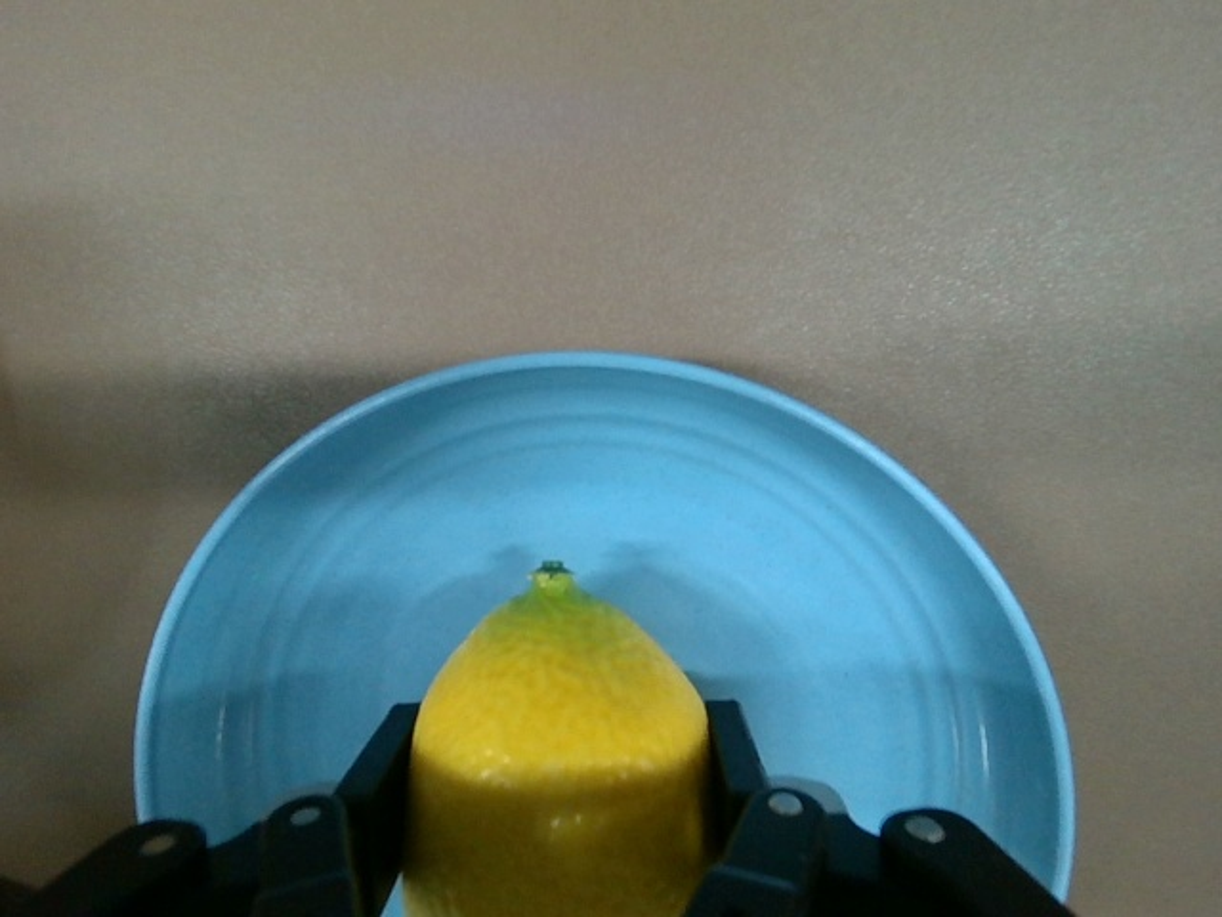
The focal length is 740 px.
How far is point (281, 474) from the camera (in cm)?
14.3
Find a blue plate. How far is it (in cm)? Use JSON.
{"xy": [804, 577], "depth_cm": 15.5}
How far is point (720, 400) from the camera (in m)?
0.141
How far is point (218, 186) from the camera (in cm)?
16.6
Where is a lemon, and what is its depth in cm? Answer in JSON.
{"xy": [558, 782], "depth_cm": 11.3}
